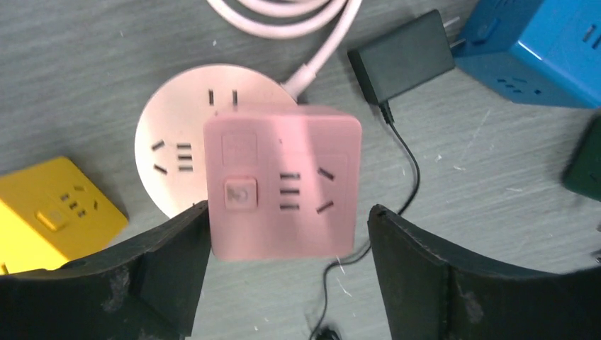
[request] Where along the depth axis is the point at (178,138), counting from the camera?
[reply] Roughly 16.8 centimetres.
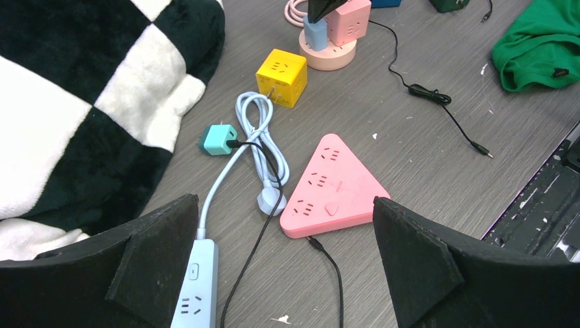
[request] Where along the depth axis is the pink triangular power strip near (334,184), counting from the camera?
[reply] Roughly 37.0 centimetres.
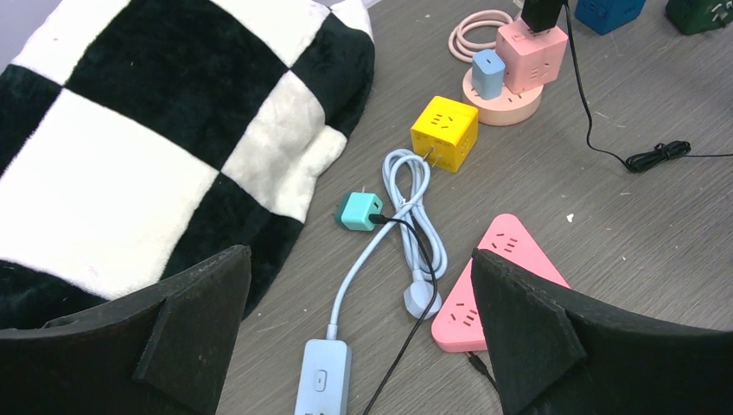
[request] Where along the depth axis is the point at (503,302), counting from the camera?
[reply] Roughly 11.4 centimetres.
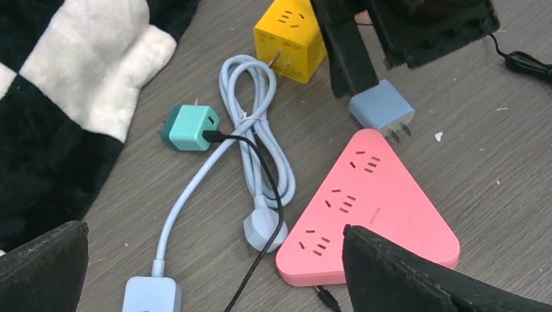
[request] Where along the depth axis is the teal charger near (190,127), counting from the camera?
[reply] Roughly 40.4 centimetres.
